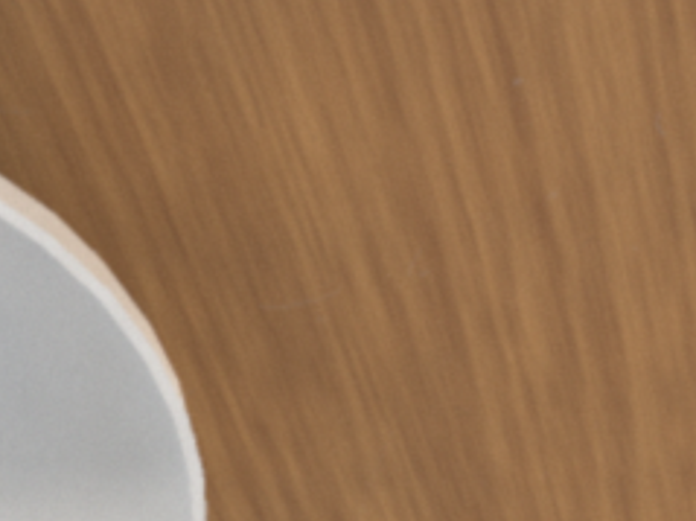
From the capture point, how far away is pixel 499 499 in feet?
1.11

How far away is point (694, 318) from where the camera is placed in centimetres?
31.2

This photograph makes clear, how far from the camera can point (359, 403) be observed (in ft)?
1.05

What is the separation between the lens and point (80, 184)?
0.29 meters

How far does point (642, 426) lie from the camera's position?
1.074 ft

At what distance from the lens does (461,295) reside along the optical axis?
30.6 cm

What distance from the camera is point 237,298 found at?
0.30m
